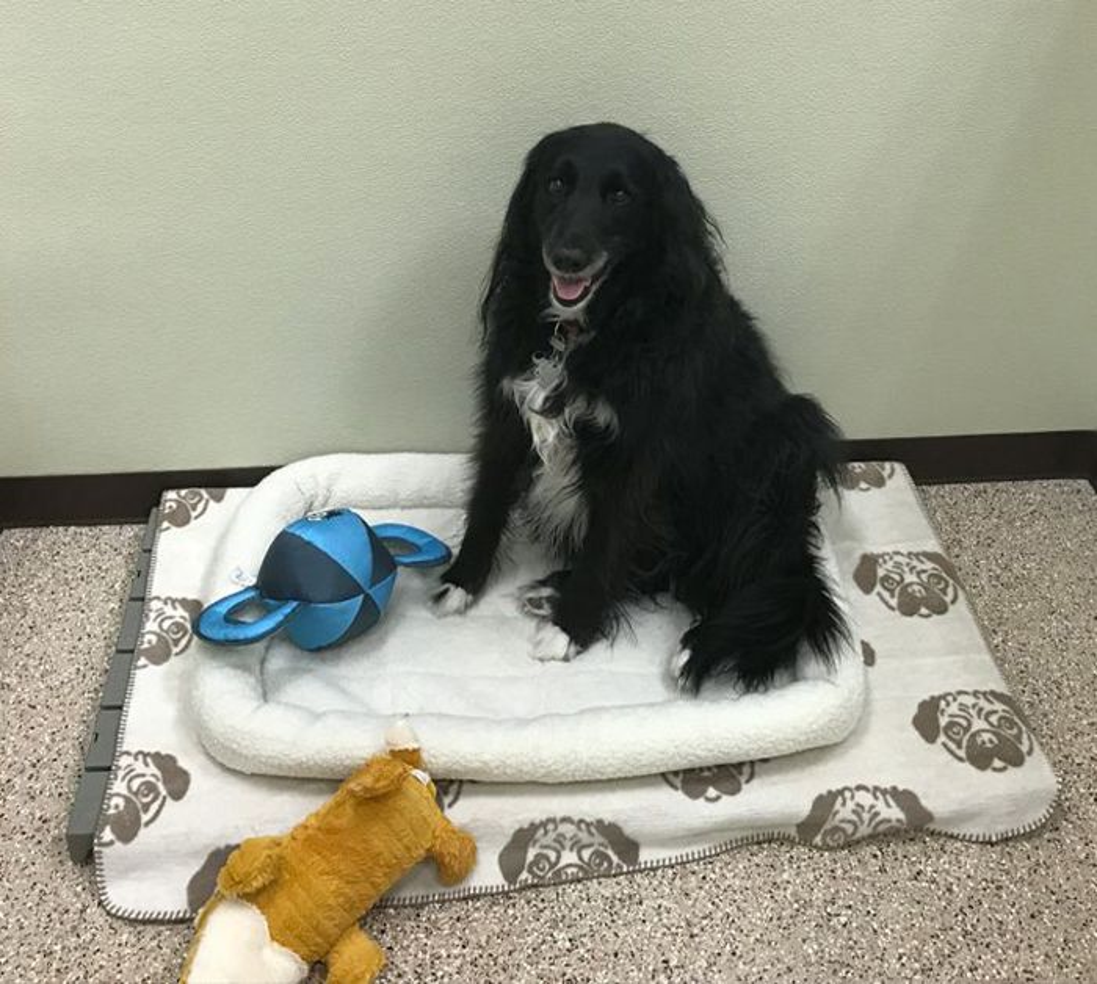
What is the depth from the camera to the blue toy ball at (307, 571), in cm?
141.1
